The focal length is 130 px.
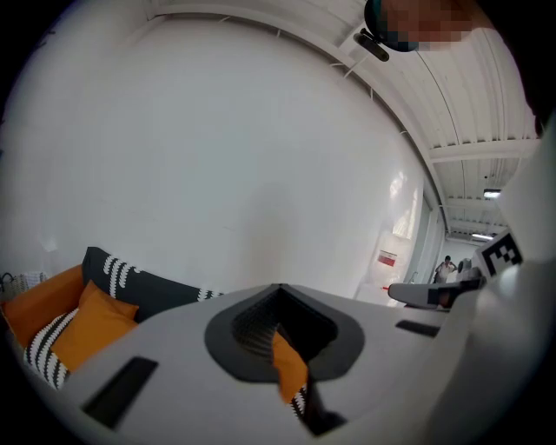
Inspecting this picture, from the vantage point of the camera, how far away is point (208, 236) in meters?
0.602

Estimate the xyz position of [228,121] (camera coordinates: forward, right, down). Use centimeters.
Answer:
(55.7, -26.2, -53.3)

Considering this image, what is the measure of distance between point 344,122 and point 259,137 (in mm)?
707

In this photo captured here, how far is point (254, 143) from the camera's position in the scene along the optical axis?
0.620m

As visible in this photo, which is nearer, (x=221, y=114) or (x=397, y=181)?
(x=221, y=114)

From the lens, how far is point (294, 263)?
77.1cm

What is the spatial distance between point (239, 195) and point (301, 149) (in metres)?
0.451

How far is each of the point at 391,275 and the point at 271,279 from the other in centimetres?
95.9

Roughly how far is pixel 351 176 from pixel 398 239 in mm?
666

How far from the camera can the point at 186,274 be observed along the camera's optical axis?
1.892 feet

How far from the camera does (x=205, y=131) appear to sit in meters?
0.530

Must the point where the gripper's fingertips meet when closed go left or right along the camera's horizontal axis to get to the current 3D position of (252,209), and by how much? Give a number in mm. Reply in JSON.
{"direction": "left", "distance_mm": 140}

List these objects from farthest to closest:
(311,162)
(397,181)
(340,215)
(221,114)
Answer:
(397,181), (340,215), (311,162), (221,114)

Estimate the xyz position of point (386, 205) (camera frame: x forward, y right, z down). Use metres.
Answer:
(1.043, 1.038, -0.168)

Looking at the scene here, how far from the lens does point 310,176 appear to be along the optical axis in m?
0.744

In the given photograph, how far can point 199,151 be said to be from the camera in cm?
53.7

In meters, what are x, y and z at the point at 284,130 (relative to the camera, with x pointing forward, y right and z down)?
(0.659, 0.036, -0.530)

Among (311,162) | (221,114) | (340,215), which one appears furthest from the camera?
(340,215)

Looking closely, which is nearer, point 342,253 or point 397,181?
point 342,253

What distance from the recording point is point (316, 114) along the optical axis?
71.1 centimetres

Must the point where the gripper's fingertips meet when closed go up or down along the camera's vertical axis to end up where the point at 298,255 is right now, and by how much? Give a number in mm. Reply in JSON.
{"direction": "down", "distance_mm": 147}

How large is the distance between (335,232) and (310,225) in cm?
21.6

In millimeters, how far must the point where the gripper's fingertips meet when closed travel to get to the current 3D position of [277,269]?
669

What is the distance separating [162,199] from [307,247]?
2.725 feet

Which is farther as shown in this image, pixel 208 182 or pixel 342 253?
pixel 342 253

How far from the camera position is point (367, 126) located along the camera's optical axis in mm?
882

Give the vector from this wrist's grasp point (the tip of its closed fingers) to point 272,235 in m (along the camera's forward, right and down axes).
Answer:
(0.598, -0.040, 0.018)
